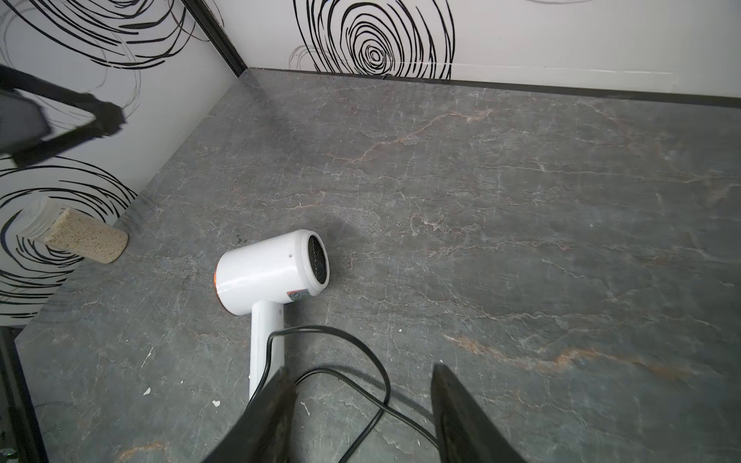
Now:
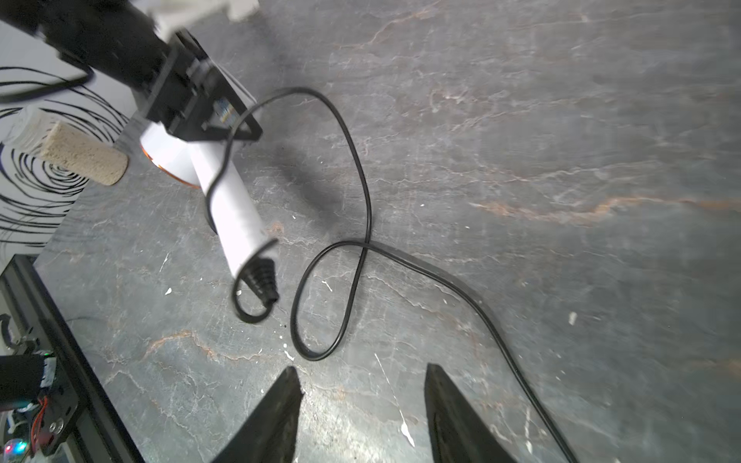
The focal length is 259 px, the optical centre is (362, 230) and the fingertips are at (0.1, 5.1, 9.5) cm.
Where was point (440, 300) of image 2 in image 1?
[414, 440]
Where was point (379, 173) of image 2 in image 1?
[361, 289]
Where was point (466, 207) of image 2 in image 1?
[441, 339]
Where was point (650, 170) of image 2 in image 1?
[604, 325]
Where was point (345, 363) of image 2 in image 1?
out of view
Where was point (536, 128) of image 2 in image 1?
[503, 266]
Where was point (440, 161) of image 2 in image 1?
[418, 286]
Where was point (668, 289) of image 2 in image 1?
[627, 457]
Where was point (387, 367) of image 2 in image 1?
out of view
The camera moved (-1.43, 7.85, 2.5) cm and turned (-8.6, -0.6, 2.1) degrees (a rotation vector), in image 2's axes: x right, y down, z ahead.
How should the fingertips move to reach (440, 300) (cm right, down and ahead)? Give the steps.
Same point in image 1: (414, 440)
Lens distortion: small, but non-square pixels can throw off triangulation
Depth ≈ 22.7 cm
Right of the camera ≈ 6.8 cm
Down from the camera ≈ 5.7 cm
From the fingertips = (right, down, depth) - fingertips = (6.8, 5.7, 22.7) - (0.1, 5.1, 9.5) = (6.7, 0.6, 13.2) cm
Between the fingers? no
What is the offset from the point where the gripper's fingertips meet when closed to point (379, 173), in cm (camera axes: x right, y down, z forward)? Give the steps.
Same point in image 1: (361, 289)
Lens distortion: small, but non-square pixels can throw off triangulation
Depth ≈ 28.8 cm
Right of the camera ≈ 1.8 cm
Down from the camera ≈ -5.9 cm
From the fingertips = (right, down, depth) - fingertips = (1.8, -5.9, 28.8) - (0.1, 5.1, 9.5) = (1.7, -11.0, 19.3) cm
Between the fingers? no
